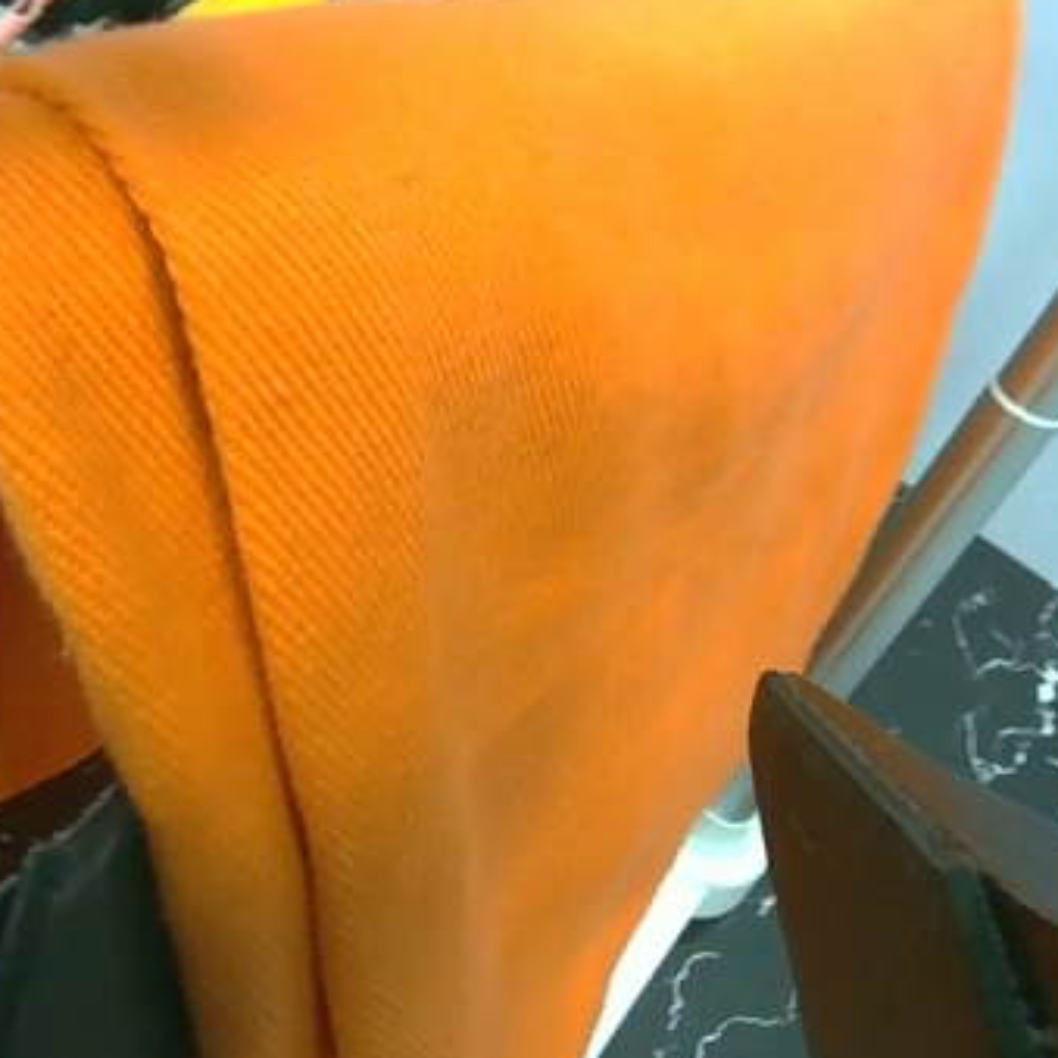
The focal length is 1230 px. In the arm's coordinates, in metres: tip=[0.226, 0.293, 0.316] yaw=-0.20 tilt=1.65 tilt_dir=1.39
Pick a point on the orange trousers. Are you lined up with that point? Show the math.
Orange trousers: pixel (444, 472)
Where the gripper would land, going straight down: (500, 703)
Offset right in the picture ≈ -0.017 m
Offset up in the picture ≈ -0.008 m (measured parallel to the ground, though from here the point appears above the landing spot)
Picture right, in the arm's axes = (cos(yaw), sin(yaw)) = (cos(-0.20), sin(-0.20)) = (0.980, -0.199)
Picture up, in the arm's axes = (-sin(yaw), cos(yaw)) = (0.199, 0.980)
Move = offset right × picture right + offset up × picture up = -0.017 × (0.980, -0.199) + (-0.008) × (0.199, 0.980) = (-0.018, -0.004) m
Goal = tip + move = (0.226, 0.293) + (-0.018, -0.004) = (0.208, 0.289) m
Length of the move = √((-0.018)² + (-0.004)²) = 0.018 m
Lined up (within 0.02 m)? 0.018 < 0.02, so yes
